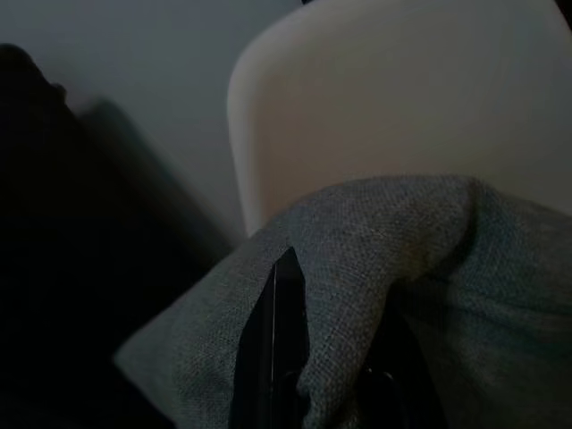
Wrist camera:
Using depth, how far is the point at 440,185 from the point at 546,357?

0.052 m or so.

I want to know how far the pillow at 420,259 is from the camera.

It's roughly 0.076 m from the lens.

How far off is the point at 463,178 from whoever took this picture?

0.085 m or so.

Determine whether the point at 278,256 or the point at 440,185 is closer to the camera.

I'd say the point at 440,185.

